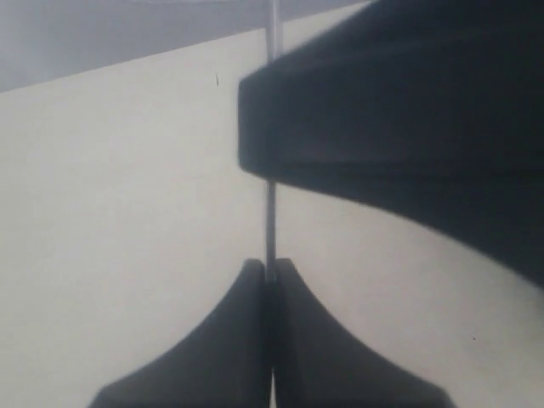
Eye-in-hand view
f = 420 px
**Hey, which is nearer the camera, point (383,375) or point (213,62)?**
point (383,375)

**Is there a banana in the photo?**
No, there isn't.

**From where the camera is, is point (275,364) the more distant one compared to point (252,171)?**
no

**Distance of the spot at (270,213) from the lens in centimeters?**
roughly 36.9 cm

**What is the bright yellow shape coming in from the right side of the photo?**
The shape coming in from the right is black or very dark, not bright yellow.

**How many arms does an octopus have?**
Eight arms.

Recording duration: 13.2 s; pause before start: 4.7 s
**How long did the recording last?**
The recording lasted 13.2 s.

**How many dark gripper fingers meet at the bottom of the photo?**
Two gripper fingers meet there.

